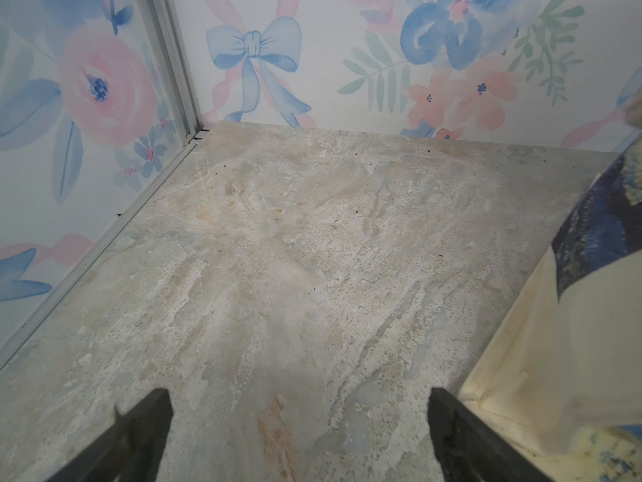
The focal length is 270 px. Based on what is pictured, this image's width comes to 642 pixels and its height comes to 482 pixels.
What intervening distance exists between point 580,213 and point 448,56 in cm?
29.5

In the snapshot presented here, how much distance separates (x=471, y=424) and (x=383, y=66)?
42.6cm

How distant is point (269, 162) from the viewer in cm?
36.1

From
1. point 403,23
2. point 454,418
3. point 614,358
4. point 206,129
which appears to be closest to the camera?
point 454,418

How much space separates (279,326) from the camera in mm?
206

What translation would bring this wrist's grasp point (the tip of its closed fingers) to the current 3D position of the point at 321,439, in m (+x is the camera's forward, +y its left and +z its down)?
(0.065, -0.007, 0.059)

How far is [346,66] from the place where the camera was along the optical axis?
0.399 metres

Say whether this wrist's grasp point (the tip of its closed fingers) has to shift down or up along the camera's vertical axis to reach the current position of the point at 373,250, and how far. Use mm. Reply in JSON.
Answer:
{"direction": "up", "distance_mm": 43}

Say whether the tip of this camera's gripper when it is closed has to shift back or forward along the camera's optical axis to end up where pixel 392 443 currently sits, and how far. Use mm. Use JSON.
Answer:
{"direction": "forward", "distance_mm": 67}

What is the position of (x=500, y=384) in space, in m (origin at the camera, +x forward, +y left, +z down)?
(0.182, -0.115, 0.087)

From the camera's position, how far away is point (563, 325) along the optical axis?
15.0 cm

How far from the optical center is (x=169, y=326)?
0.201 meters

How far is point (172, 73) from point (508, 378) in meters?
0.525

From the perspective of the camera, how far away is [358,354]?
0.641 ft

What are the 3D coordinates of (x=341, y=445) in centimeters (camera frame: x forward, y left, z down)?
(15.8, -1.1, 11.3)

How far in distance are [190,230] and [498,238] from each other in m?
0.310

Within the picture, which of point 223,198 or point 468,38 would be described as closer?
point 223,198

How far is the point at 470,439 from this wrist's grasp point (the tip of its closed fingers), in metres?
0.051

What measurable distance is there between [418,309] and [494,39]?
1.171 feet

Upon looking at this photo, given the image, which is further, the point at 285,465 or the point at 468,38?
the point at 468,38

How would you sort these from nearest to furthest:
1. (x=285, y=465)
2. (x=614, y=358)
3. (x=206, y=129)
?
(x=614, y=358), (x=285, y=465), (x=206, y=129)

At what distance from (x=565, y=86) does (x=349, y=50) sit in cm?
29.2

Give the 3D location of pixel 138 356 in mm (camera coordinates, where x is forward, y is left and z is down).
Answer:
(184, 133, 78)

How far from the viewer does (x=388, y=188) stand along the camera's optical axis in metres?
0.330

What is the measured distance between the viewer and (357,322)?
0.695ft

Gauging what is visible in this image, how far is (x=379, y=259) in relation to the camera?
0.255 metres

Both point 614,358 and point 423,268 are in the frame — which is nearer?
point 614,358
